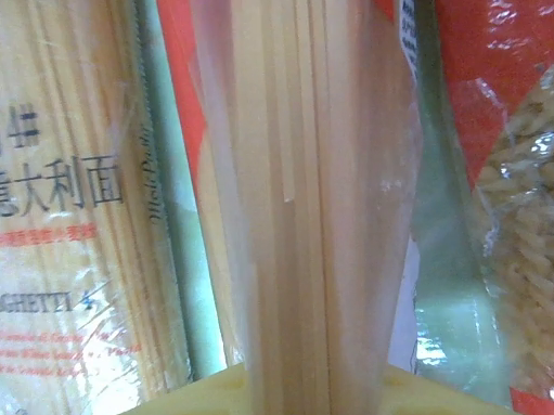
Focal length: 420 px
Which is nearest the camera out of the surface at (443, 281) and the red spaghetti pack @ (312, 171)? Use a full sentence.
Of the surface at (443, 281) and the red spaghetti pack @ (312, 171), nearest the camera position is the red spaghetti pack @ (312, 171).
Which is nearest the camera out of the surface at (89, 161) and the surface at (271, 56)? Use a full sentence.
Of the surface at (89, 161) and the surface at (271, 56), nearest the camera position is the surface at (271, 56).
Which is nearest the camera out of the surface at (247, 411) and the surface at (505, 241)? Use a full sentence.
Of the surface at (247, 411) and the surface at (505, 241), nearest the camera position is the surface at (247, 411).
What's the camera depth reading for the surface at (495, 260)? Use a full sentence.
Seen from the camera, the surface at (495, 260) lies at a depth of 11.7 centimeters.
Give the depth of the surface at (421, 5) relative to the camera. Tell me briefly.
The surface at (421, 5) is at a depth of 11.5 centimeters.
Q: distance between the red spaghetti pack @ (312, 171) and the surface at (89, 161)? Use a full sentence.
Going straight from the red spaghetti pack @ (312, 171) to the surface at (89, 161) covers 8.6 centimeters.
Say how far the surface at (443, 281) is from the surface at (271, 56). Use a full sentence.
The direct distance between the surface at (443, 281) and the surface at (271, 56) works out to 10.2 centimeters.
